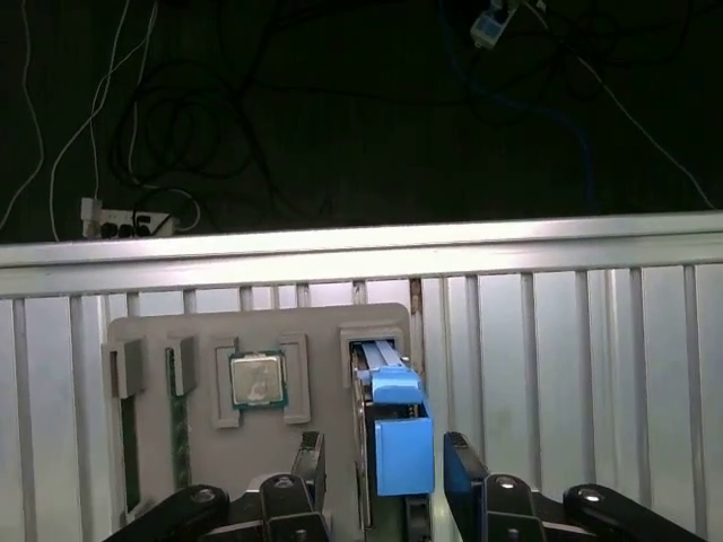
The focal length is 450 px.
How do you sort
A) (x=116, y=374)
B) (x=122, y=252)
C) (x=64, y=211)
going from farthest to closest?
(x=64, y=211), (x=122, y=252), (x=116, y=374)

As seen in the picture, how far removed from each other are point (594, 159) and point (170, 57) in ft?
3.769

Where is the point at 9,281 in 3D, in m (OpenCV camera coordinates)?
(-0.248, 0.003, 0.311)

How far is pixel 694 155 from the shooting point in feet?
3.883

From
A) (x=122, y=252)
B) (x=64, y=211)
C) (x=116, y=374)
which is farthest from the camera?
(x=64, y=211)

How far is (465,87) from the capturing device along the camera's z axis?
116.2cm

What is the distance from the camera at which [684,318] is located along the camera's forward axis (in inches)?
12.66

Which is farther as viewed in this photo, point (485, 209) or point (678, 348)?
point (485, 209)

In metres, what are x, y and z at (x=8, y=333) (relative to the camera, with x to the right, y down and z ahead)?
(-0.248, 0.040, 0.310)

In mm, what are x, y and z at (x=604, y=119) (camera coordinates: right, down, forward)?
(646, -419, 1173)

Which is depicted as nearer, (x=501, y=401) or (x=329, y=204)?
(x=501, y=401)

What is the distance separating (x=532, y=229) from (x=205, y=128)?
1.049 m

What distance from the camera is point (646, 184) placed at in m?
1.180

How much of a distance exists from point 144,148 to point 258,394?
107.5 centimetres

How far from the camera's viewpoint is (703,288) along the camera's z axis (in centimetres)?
32.2

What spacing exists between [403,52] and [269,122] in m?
0.394

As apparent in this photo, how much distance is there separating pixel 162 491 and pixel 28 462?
99mm

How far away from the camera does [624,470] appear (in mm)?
321

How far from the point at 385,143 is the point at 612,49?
65.7 centimetres

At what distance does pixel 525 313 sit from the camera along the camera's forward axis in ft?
1.050

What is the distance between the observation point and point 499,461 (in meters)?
0.319

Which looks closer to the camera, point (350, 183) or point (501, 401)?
point (501, 401)

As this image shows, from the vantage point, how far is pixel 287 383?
0.979 ft
